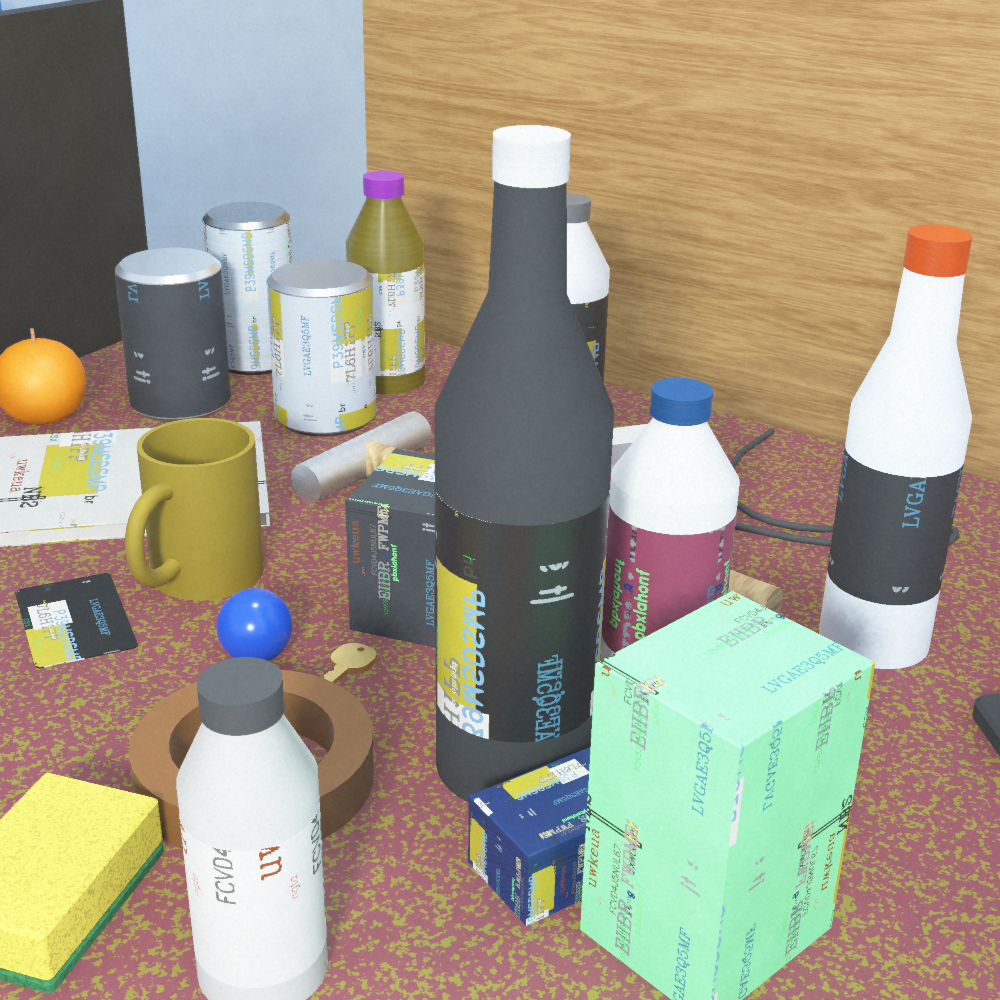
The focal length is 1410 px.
Depth check: which is nearer the camera, the bottle at (x=520, y=495) or the can at (x=322, y=346)?
A) the bottle B) the can
A
ok so point (x=577, y=264) and point (x=522, y=541), which one is further away from the camera in this shot
A) point (x=577, y=264) B) point (x=522, y=541)
A
please estimate depth for point (x=257, y=975)
A) 53 centimeters B) 97 centimeters
A
Which object, point (x=173, y=444) or point (x=354, y=353), has more distance to the camera?
A) point (x=173, y=444) B) point (x=354, y=353)
B
